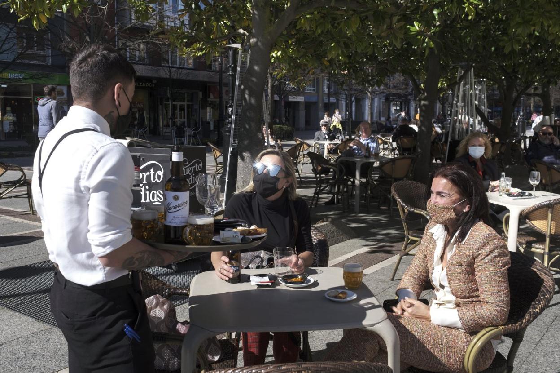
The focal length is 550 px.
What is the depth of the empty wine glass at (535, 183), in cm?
662.9
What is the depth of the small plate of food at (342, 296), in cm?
269.7
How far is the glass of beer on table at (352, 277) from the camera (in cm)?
281.4
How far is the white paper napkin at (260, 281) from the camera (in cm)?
291.0
